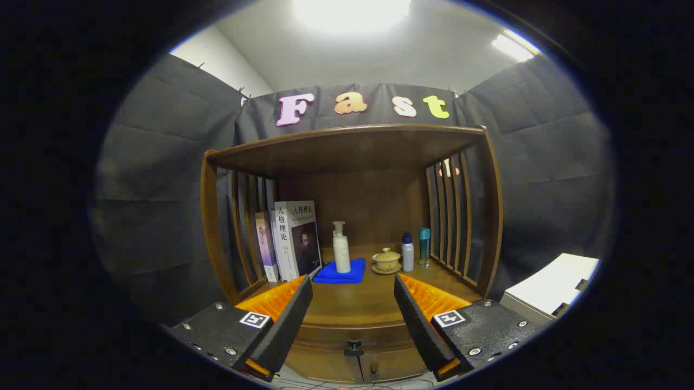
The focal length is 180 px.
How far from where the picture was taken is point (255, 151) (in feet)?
0.923

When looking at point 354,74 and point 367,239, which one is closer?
point 367,239

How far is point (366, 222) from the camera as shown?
0.598 metres

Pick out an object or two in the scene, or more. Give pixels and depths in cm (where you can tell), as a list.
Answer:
- small dark knob (354, 347)
- slim teal-capped bottle (424, 247): 49.1 cm
- folded blue cloth (340, 278): 44.5 cm
- wooden top shelf (347, 143): 29.6 cm
- white pump bottle (341, 247): 48.8 cm

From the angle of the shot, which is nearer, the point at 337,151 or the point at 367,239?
the point at 337,151

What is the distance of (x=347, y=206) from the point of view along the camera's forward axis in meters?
0.601

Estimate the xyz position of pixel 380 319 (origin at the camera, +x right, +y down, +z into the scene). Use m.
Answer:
(0.054, 0.254, 0.262)

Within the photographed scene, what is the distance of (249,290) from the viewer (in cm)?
34.7

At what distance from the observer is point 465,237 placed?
333 millimetres

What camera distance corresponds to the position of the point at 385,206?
596mm

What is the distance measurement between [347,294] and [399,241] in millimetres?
295

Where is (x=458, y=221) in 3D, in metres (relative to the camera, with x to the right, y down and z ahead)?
(0.261, 0.054, 0.377)

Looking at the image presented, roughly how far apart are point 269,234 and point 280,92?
124.2 cm

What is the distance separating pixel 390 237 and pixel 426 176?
0.273 m

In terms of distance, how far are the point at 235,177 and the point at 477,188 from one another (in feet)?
4.314

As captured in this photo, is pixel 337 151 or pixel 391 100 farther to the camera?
pixel 391 100

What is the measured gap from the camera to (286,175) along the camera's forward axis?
559mm

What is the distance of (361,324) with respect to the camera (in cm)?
25.3
